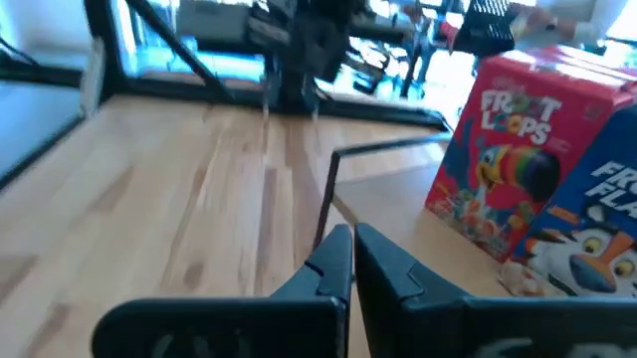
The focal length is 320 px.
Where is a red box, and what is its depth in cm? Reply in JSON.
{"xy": [542, 102], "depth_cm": 18.1}
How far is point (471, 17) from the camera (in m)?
2.11
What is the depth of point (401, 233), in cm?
23.6
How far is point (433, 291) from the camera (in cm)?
6.1
